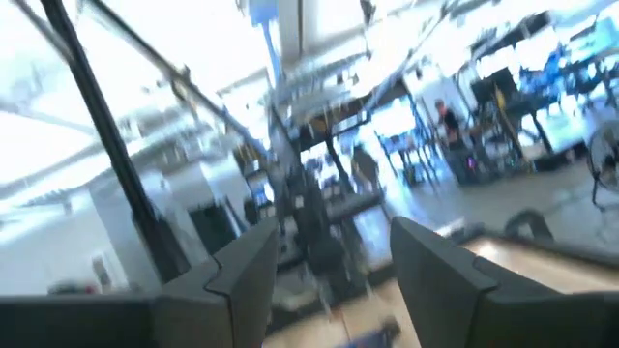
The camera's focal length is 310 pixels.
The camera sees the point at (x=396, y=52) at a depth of 16ft.
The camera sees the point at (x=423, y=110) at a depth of 16ft.
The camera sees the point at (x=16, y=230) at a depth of 12ft.
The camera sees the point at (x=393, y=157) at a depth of 17ft.
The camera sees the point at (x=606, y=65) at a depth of 12ft.
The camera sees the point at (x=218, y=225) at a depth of 15ft.
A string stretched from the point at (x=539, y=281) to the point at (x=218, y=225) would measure 14ft.
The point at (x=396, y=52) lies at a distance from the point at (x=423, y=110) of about 3ft.
